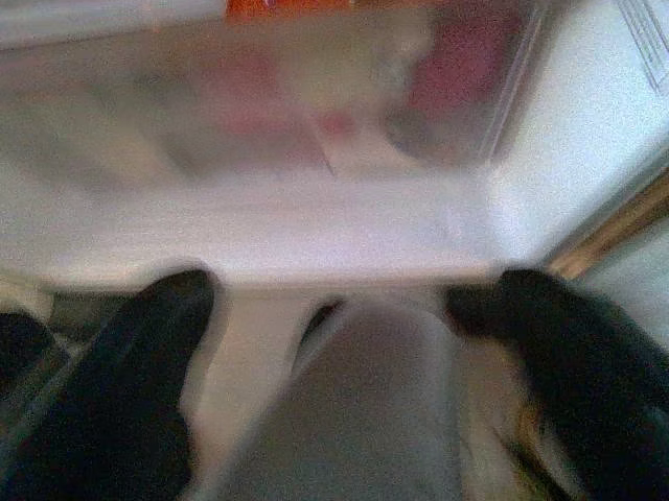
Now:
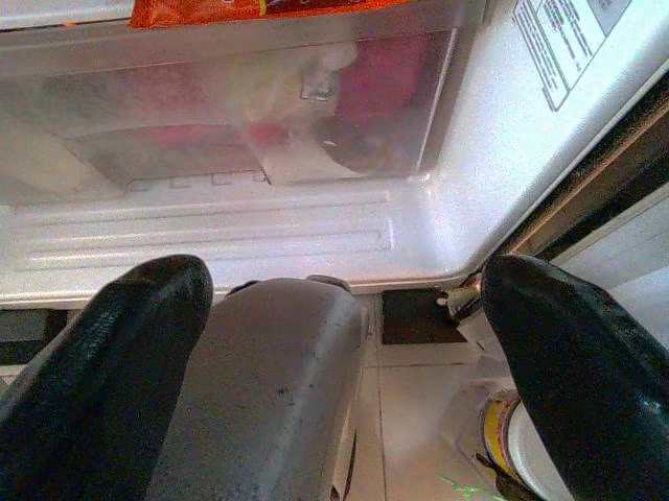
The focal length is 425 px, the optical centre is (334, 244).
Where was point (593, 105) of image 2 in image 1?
out of view
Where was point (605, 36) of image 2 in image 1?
out of view
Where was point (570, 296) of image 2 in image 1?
on the gripper
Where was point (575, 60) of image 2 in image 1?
out of view
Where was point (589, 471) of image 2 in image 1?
on the gripper
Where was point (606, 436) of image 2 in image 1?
on the gripper
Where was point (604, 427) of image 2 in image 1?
on the gripper
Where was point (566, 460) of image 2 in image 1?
on the gripper
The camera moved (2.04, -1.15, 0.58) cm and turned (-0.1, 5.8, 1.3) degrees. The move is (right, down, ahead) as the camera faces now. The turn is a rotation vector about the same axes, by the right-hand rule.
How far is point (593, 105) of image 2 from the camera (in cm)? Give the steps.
Same point in image 1: out of view, so can't triangulate
Estimated depth ≈ 19.3 cm
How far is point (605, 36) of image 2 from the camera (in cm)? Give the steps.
Same point in image 1: out of view, so can't triangulate
Estimated depth ≈ 17.5 cm
